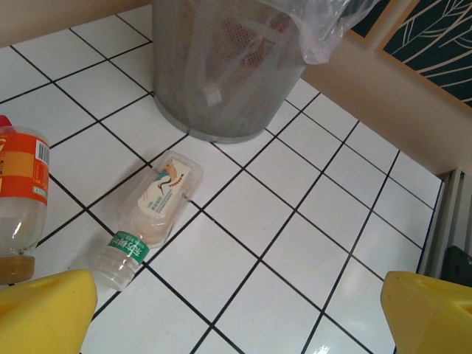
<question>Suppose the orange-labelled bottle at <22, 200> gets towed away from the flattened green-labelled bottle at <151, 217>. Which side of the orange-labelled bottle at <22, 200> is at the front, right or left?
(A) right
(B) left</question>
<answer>B</answer>
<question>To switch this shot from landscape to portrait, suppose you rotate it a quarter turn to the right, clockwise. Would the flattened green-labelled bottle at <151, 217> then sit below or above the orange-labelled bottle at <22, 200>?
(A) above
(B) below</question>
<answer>B</answer>
